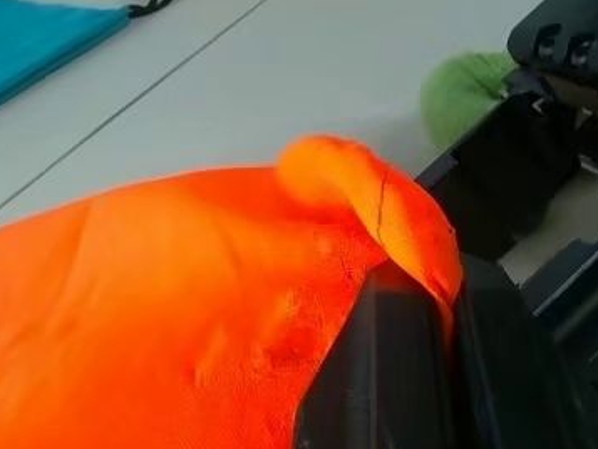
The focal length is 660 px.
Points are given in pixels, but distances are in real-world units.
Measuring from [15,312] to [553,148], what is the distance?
139 millimetres

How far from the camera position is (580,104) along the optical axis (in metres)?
0.127

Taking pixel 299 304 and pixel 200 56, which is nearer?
pixel 299 304

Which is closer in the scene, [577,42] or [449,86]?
[577,42]

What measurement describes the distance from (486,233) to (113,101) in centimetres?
22.8

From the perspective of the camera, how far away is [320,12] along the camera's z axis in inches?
13.79

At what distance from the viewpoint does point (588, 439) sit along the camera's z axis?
6.0 centimetres

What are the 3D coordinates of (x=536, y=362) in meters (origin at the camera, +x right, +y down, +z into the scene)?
(0.024, 0.014, 0.066)

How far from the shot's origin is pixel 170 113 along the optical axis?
30.5 centimetres

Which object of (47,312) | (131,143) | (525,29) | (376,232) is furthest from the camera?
(131,143)

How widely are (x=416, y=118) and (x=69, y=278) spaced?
0.135 meters

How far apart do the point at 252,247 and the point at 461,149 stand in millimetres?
51

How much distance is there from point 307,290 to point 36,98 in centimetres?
27.9

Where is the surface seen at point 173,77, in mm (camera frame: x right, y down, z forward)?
(-61, -72, 332)

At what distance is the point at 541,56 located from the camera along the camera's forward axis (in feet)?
0.404

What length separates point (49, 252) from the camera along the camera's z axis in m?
0.184

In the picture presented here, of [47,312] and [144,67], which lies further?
[144,67]

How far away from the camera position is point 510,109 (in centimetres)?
14.6

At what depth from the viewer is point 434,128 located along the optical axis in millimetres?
224

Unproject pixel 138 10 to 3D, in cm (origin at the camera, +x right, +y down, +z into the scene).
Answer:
(-9.5, -12.7, 40.5)

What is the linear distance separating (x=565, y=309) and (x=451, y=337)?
0.037 m

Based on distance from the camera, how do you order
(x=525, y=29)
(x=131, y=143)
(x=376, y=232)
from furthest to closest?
(x=131, y=143) > (x=525, y=29) > (x=376, y=232)

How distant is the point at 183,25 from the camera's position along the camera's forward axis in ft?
1.250
